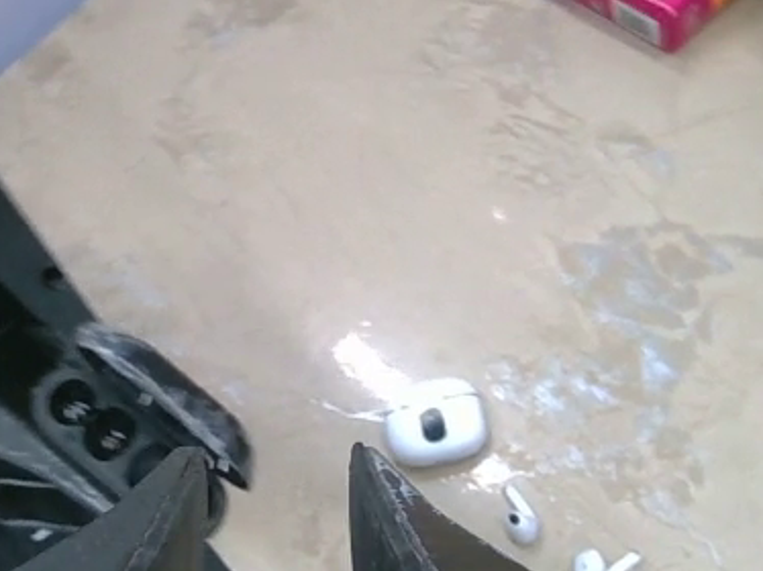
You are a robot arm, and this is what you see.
The white charging case at x=435, y=425, left or right of the fingertips, and how much?
Answer: 8.2 cm right
Along the direction of approach, how far does the white charging case at x=435, y=425 lie ahead of the tips?
Answer: about 16.4 cm
